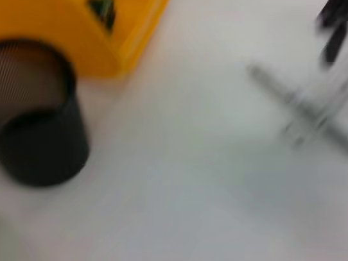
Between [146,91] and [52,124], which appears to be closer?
[52,124]

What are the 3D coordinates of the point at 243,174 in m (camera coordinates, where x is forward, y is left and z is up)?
(0.352, -0.062, -0.040)

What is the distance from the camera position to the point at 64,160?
306 mm

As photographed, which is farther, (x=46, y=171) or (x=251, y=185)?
(x=251, y=185)

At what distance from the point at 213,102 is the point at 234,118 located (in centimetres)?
2.7

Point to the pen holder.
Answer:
(21, 122)

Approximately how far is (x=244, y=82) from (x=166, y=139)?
10.7 centimetres

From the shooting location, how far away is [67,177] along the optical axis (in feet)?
1.083

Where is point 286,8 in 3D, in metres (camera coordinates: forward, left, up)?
(0.470, -0.131, 0.143)

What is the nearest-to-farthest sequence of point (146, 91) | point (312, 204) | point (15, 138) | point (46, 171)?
point (15, 138)
point (46, 171)
point (312, 204)
point (146, 91)

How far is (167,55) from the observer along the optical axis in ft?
1.373

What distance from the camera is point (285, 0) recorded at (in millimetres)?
478

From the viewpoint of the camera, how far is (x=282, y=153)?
0.367 m

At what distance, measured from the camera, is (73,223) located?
31.9cm

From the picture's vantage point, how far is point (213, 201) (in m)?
0.337

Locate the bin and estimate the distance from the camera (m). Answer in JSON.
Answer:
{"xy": [54, 18], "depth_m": 0.317}

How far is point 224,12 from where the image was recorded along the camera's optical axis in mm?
459

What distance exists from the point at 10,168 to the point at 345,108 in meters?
0.316

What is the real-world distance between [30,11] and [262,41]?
24.6cm
